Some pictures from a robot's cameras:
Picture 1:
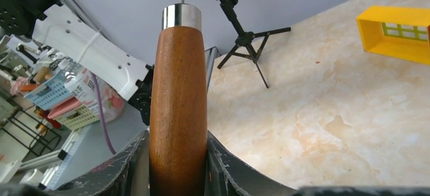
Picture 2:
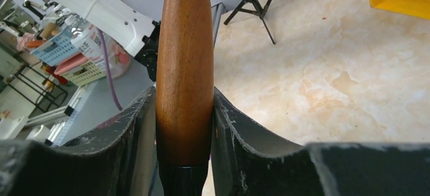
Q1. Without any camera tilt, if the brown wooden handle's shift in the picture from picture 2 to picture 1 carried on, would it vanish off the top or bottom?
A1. Bottom.

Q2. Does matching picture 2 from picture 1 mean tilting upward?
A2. No.

